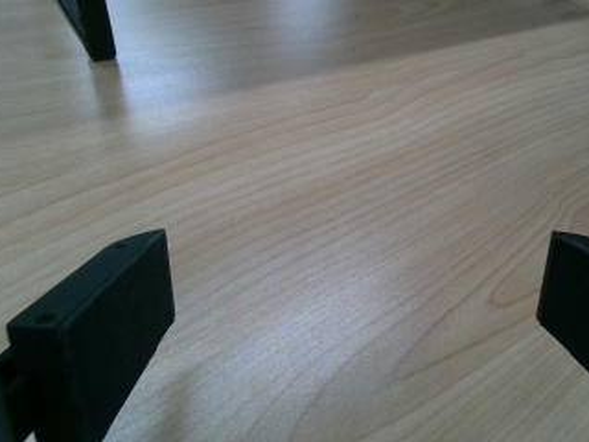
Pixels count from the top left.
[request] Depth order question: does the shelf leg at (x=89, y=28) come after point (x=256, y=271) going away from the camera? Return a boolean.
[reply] True
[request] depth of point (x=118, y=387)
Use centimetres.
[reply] 7.6
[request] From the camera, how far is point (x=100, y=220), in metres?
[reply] 0.169
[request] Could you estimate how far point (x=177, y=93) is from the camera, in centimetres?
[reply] 23.1
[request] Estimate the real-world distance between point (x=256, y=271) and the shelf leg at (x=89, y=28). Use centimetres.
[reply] 17.6
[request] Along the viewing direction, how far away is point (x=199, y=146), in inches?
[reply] 8.0
